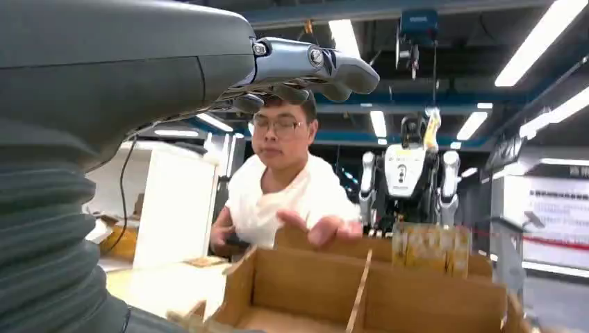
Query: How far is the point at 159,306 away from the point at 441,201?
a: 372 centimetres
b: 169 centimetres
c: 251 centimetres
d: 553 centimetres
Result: b
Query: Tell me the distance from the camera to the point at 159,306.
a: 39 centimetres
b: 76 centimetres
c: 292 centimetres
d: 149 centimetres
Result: a
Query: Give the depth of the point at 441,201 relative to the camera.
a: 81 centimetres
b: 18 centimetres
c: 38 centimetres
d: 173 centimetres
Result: d
